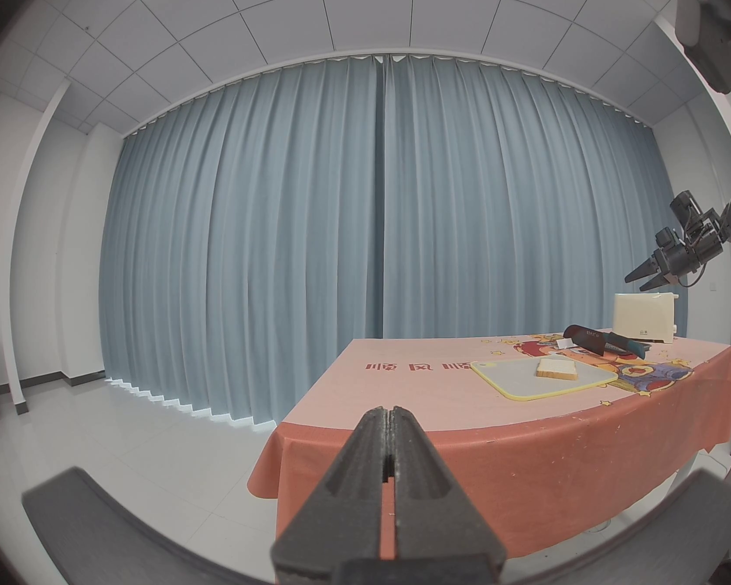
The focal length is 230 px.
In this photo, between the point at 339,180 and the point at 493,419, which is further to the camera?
the point at 339,180

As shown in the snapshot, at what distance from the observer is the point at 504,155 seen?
1.222 metres

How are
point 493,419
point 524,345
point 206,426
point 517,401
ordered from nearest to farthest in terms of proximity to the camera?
point 493,419
point 517,401
point 524,345
point 206,426

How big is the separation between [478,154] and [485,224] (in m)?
0.494

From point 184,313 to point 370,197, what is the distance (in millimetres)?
1542

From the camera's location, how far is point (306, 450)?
0.692 feet

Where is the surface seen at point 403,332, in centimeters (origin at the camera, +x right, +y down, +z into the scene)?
(21.3, 22.7, 126.4)

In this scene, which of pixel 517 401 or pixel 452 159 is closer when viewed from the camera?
pixel 517 401

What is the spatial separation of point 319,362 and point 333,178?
3.702 feet

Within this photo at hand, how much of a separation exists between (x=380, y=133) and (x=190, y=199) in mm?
1497

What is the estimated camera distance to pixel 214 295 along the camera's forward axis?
1.409 meters

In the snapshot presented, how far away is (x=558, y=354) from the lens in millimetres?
442

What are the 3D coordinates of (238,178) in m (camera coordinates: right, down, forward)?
(-0.909, -0.807, 1.409)

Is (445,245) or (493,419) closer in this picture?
(493,419)

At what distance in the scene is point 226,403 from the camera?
4.571 ft

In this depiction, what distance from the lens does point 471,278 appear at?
1.241 metres

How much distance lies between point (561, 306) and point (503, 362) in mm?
1228

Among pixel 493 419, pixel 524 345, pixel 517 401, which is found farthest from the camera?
pixel 524 345

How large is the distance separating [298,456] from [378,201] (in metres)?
1.322

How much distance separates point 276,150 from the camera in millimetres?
1384

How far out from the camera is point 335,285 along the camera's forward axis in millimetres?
1284

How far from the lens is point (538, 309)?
119.2cm

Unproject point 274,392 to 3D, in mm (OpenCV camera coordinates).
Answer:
(-593, 643, 1347)
